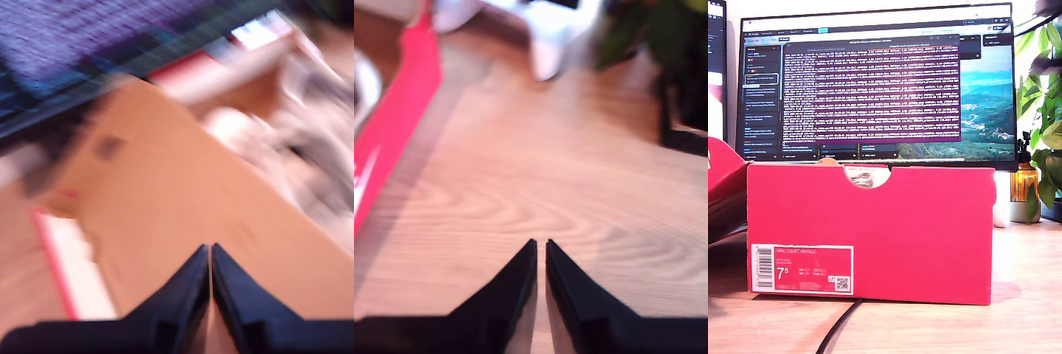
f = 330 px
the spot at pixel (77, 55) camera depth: 39.3 centimetres.
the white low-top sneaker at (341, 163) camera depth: 30.4 centimetres.
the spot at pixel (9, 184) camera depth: 56.2 centimetres.
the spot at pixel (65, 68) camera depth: 39.5 centimetres.
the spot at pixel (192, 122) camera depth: 33.6 centimetres.
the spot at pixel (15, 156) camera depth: 54.9 centimetres.
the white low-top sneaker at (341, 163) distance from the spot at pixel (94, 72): 29.4 centimetres.
